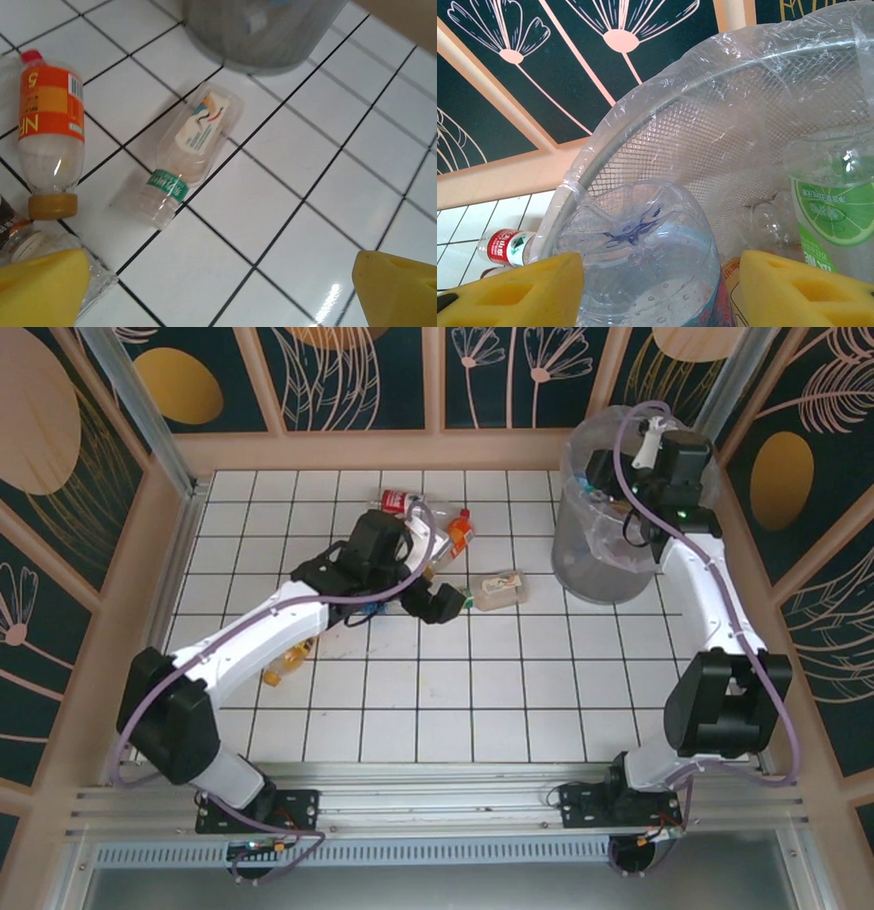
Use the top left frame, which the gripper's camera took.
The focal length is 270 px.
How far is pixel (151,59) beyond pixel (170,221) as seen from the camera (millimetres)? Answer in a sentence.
Depth difference is 112 mm.
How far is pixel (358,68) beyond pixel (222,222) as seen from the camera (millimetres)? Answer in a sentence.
Depth difference is 134 mm.
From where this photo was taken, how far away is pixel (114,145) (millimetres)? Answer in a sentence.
I'd say 314 mm.
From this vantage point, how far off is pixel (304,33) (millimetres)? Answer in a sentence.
It's roughly 327 mm from the lens.
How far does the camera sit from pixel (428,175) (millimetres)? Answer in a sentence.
The depth is 368 mm.
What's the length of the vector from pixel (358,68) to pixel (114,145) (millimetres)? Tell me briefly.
approx 390 mm
